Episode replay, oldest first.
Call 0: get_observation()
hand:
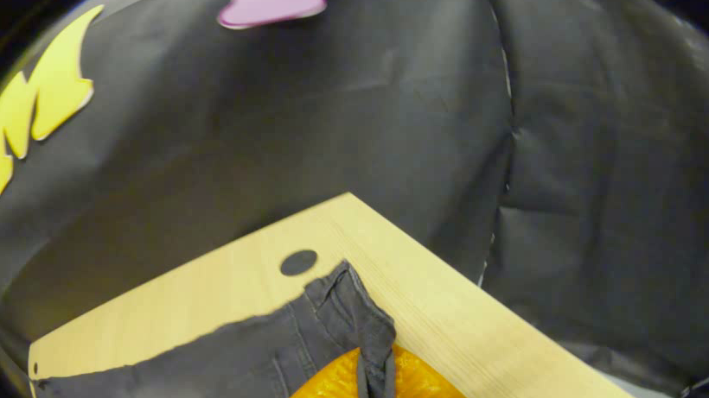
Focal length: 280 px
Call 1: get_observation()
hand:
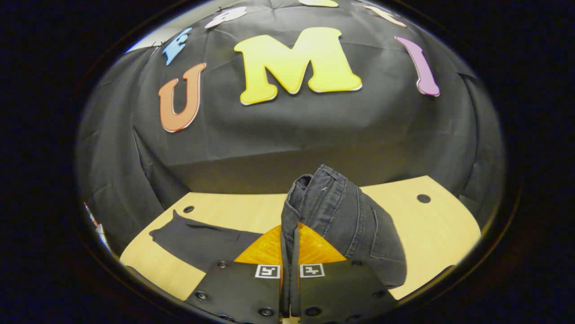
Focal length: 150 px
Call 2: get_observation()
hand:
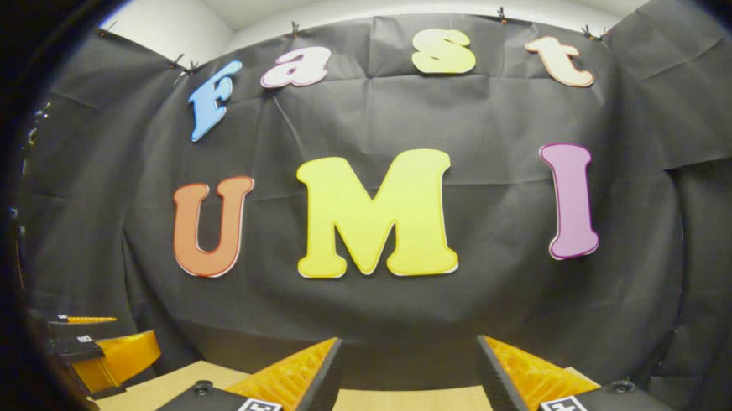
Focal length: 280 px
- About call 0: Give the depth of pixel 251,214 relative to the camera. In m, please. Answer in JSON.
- {"result_m": 0.444}
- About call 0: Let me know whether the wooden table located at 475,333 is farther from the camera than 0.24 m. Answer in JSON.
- {"result": false}
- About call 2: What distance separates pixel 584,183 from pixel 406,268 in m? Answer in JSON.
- {"result_m": 0.490}
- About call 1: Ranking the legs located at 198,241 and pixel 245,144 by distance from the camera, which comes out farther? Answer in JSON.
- {"result": "pixel 245,144"}
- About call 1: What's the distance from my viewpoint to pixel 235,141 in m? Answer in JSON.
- {"result_m": 0.430}
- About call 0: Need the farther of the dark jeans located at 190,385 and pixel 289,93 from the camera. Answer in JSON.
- {"result": "pixel 289,93"}
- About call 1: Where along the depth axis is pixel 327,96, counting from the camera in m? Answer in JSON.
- {"result_m": 0.336}
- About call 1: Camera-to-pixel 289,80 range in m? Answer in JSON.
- {"result_m": 0.332}
